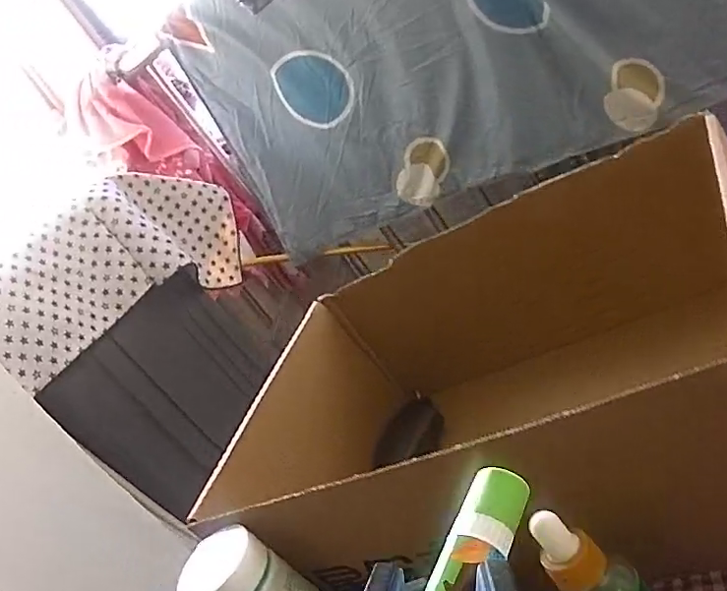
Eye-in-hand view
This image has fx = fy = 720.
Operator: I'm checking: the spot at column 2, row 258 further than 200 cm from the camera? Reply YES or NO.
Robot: NO.
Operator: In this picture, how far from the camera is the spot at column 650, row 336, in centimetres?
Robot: 43 cm.
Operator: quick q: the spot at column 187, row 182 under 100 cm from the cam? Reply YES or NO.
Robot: NO.
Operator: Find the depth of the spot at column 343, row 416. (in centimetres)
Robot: 50 cm.
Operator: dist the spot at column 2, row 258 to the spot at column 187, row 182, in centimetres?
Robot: 47 cm.
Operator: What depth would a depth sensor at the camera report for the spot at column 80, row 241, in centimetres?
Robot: 129 cm.
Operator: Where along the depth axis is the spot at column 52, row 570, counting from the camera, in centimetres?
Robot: 97 cm.
